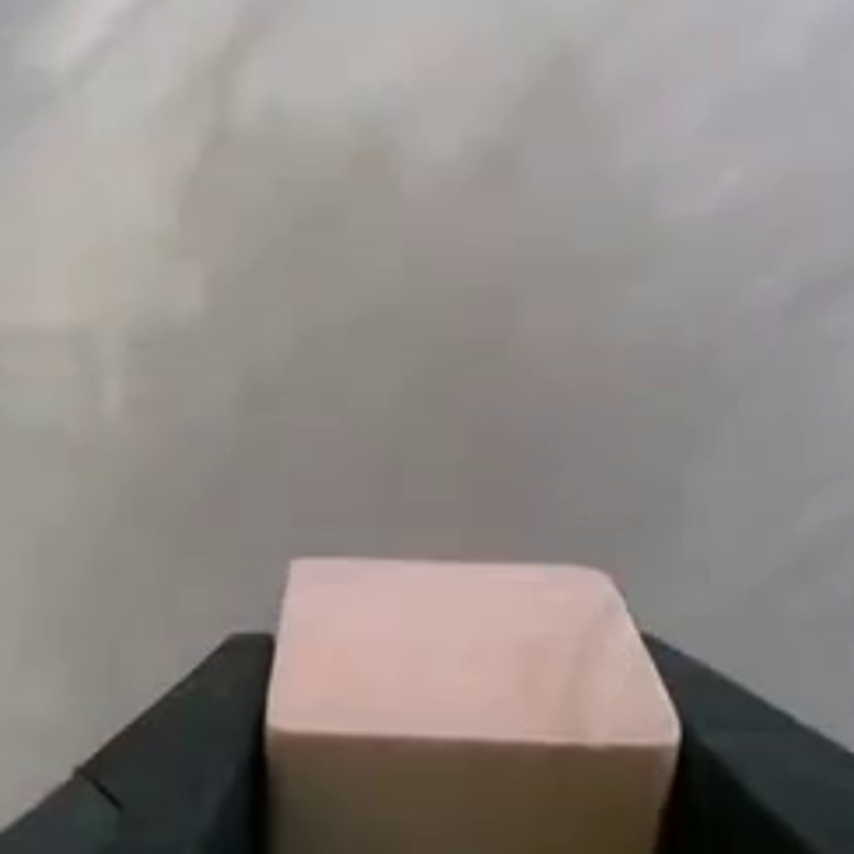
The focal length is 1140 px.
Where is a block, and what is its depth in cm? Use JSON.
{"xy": [474, 726], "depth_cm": 8.1}
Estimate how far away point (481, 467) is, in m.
0.15
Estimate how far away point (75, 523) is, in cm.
15.4
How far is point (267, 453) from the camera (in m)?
0.15
